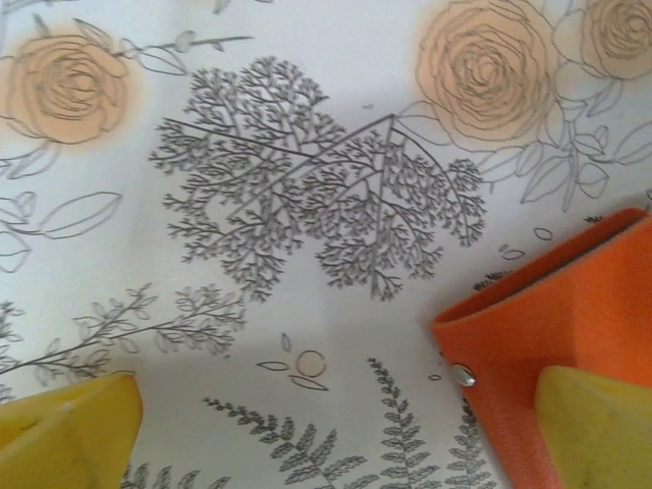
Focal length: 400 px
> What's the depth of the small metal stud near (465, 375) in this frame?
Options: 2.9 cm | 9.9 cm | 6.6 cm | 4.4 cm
9.9 cm
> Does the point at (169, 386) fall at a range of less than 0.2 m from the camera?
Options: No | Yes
Yes
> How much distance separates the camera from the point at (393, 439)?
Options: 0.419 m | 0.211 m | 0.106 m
0.106 m
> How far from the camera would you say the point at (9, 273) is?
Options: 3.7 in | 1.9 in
3.7 in
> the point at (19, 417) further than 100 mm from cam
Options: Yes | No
No
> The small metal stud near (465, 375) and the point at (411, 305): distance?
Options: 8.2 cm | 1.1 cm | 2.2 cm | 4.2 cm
2.2 cm
